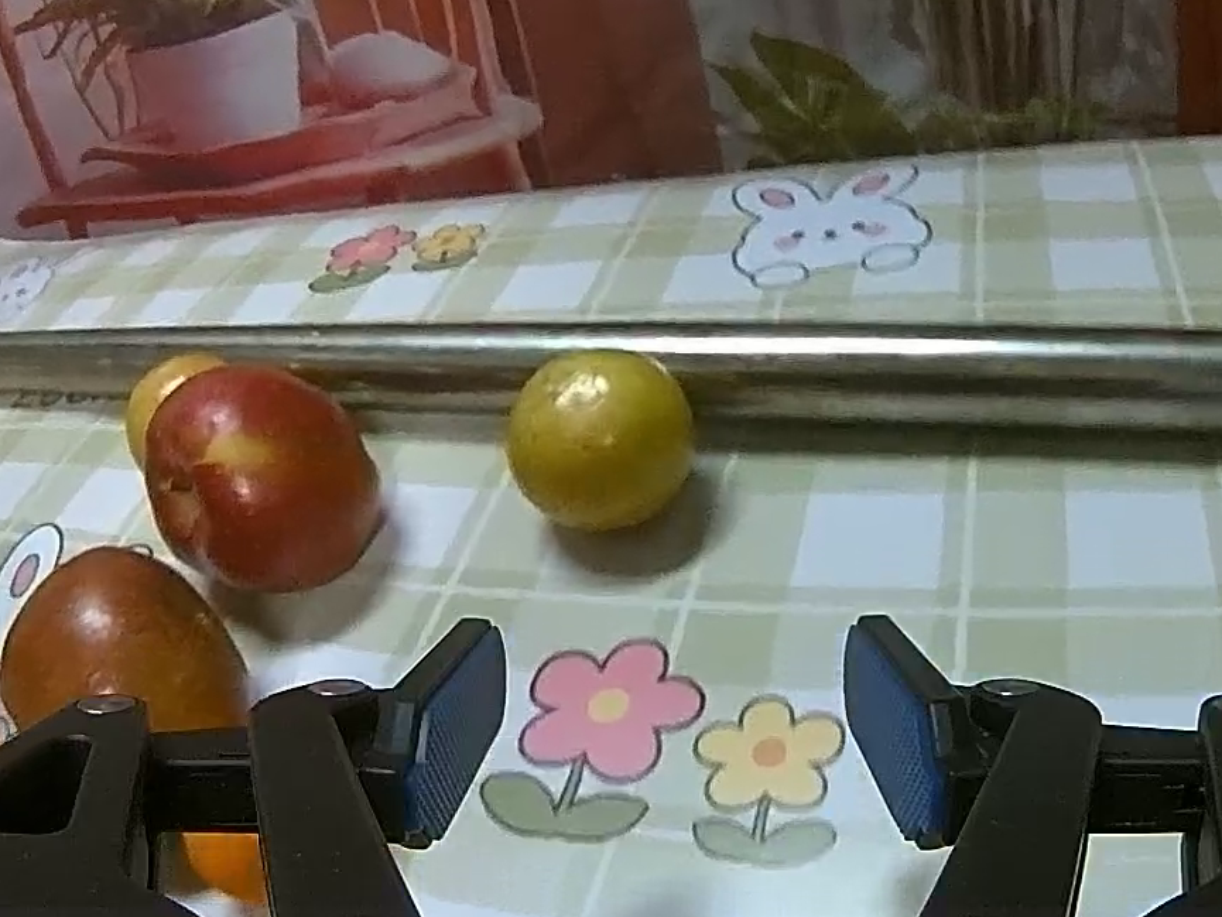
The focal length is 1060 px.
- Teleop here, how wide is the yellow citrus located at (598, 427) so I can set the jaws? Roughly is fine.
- 2 inches
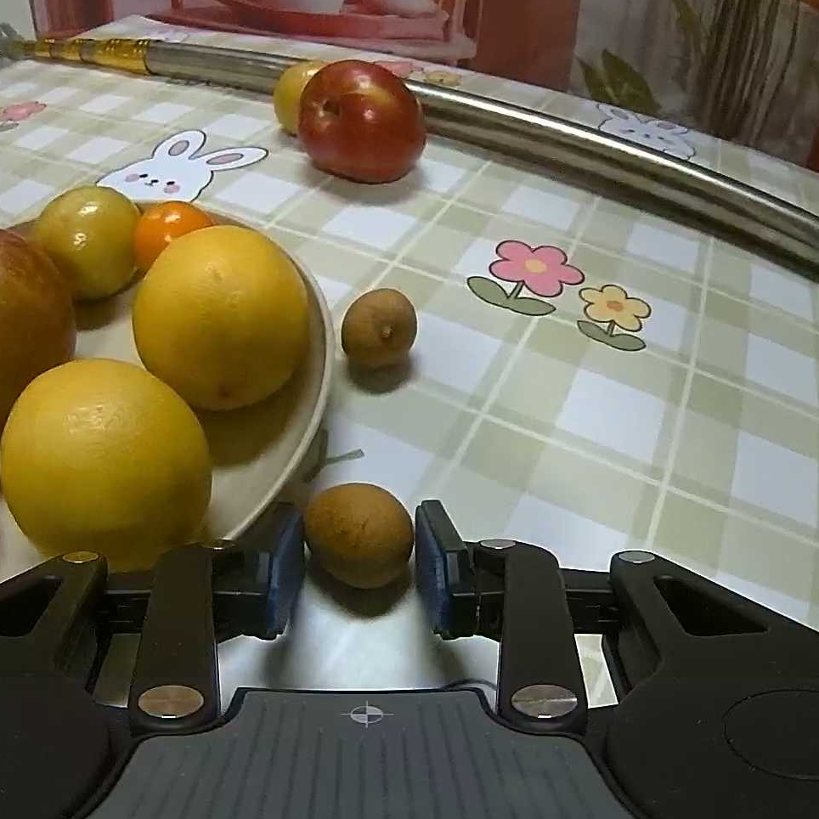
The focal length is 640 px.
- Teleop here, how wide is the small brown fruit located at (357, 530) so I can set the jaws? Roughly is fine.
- 1 inch
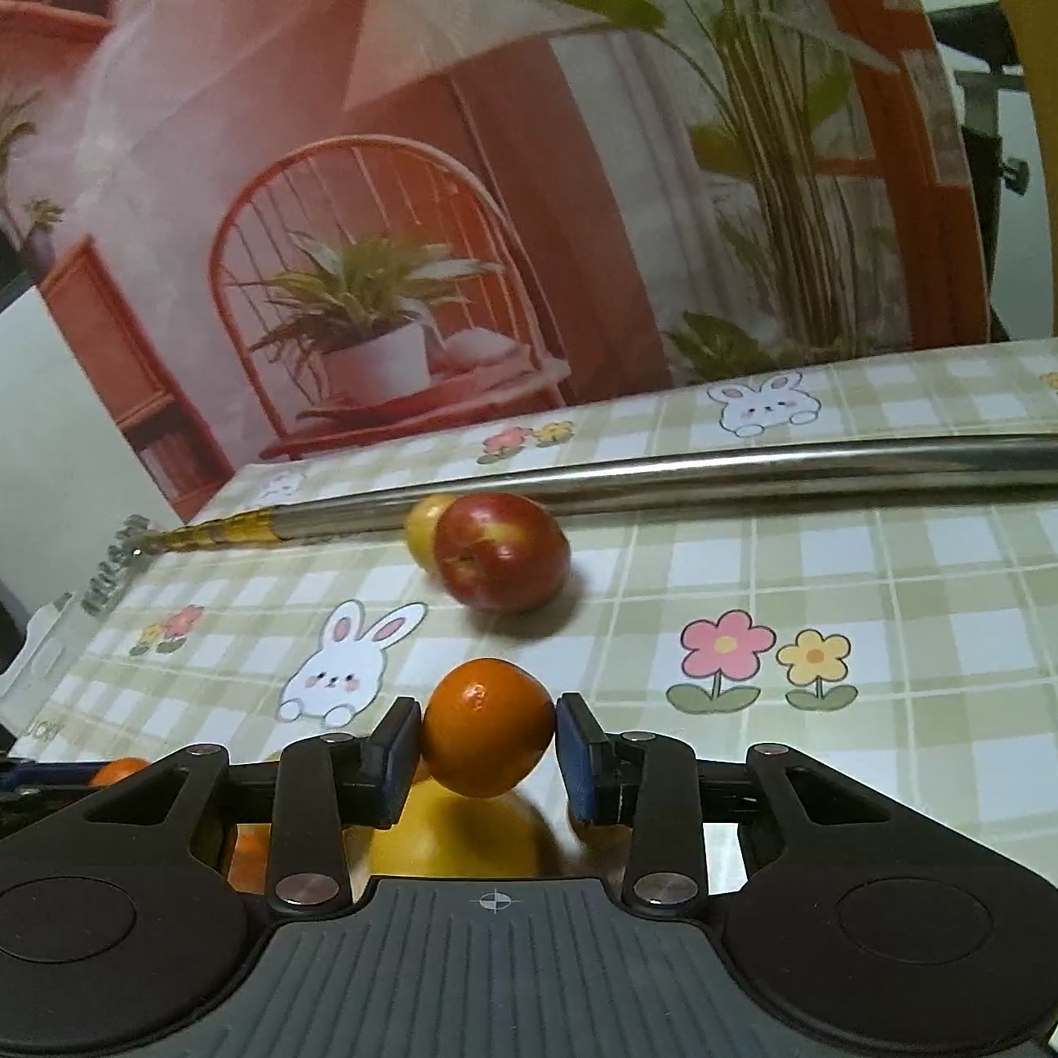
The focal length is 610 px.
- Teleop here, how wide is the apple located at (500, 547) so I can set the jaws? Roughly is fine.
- 3 inches
